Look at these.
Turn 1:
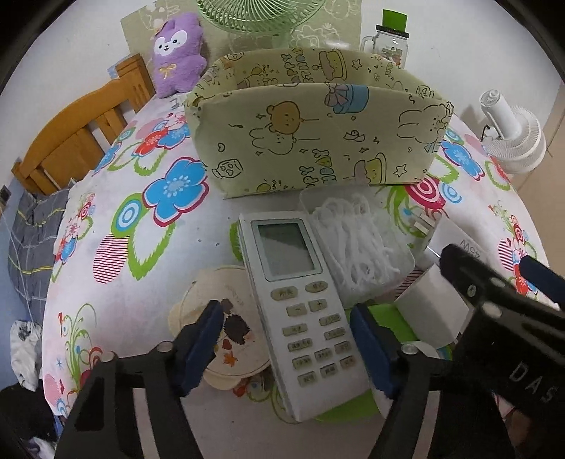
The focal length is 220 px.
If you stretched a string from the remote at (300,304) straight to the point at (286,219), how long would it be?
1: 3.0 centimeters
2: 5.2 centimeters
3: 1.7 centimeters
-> 2
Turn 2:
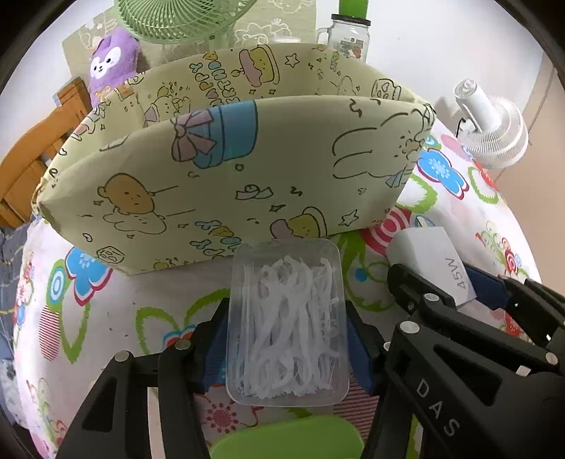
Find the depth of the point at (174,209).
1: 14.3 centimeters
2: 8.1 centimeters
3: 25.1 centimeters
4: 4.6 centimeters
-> 2
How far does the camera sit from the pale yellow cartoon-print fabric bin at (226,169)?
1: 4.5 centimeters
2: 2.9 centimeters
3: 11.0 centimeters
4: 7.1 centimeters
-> 4
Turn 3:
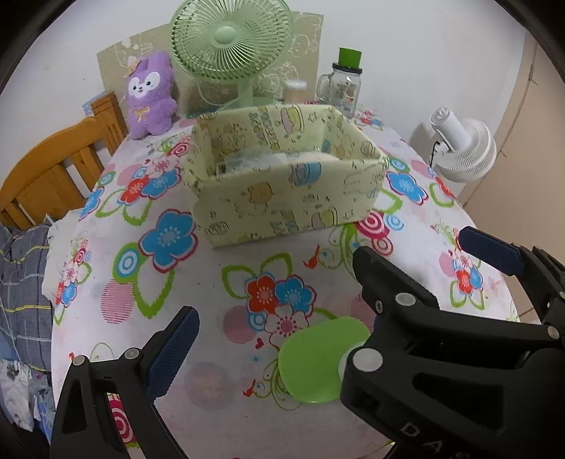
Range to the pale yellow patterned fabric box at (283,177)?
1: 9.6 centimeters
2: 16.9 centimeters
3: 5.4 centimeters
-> 2
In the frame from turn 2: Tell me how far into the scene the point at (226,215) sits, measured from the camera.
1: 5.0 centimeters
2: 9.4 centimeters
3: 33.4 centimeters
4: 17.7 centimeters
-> 2
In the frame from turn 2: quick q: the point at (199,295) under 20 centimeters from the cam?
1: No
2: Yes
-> 2
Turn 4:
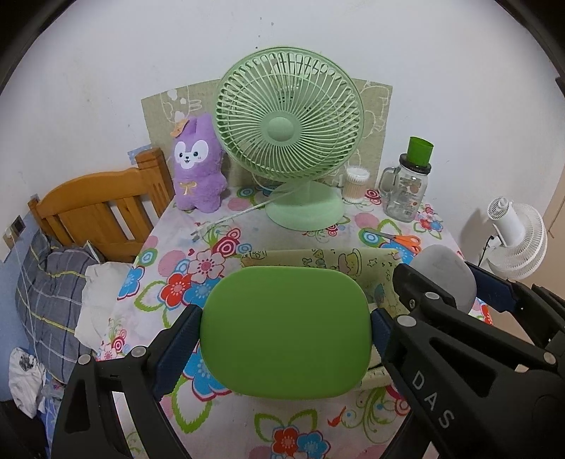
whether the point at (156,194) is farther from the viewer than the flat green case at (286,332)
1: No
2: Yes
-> 2
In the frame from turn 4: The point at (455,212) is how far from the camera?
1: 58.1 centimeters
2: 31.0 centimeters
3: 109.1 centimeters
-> 1
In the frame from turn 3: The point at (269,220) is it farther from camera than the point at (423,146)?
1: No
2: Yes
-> 1
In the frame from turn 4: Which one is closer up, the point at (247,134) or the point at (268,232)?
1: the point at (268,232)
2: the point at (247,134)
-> 2
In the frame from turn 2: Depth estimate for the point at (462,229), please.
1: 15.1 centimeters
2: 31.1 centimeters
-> 1
